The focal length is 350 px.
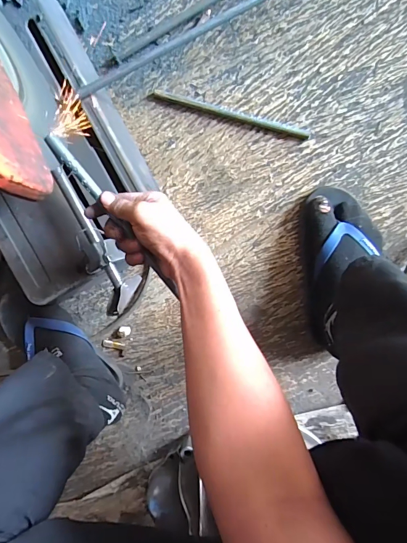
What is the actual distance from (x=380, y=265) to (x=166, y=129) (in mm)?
383

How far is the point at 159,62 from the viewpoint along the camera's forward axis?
541 mm

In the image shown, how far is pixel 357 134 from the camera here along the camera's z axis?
525 millimetres

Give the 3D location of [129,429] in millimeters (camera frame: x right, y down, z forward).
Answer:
(-135, 289, 630)

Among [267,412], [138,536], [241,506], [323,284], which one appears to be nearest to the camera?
[241,506]

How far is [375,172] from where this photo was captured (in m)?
0.53

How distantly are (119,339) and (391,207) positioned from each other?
49.5 cm

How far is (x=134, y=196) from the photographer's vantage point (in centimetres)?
37.4

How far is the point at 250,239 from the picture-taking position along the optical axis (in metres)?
0.56

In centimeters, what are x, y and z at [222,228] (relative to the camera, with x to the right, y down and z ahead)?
(3.2, -7.0, 56.6)

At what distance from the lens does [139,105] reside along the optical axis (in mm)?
555

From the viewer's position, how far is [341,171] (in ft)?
1.76

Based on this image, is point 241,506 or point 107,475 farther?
point 107,475

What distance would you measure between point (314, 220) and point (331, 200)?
4.3 centimetres

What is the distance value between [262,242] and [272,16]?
33.6 cm

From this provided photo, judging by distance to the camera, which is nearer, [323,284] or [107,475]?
[323,284]

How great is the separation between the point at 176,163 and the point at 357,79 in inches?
11.81

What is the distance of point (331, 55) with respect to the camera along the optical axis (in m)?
0.52

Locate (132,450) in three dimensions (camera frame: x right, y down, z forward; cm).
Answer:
(-12.9, 32.7, 63.2)

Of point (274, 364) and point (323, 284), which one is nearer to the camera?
point (323, 284)

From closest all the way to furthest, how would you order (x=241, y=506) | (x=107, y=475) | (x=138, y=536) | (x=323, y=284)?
1. (x=241, y=506)
2. (x=138, y=536)
3. (x=323, y=284)
4. (x=107, y=475)

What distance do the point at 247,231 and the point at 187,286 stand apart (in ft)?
0.86

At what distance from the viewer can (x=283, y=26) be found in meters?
0.52
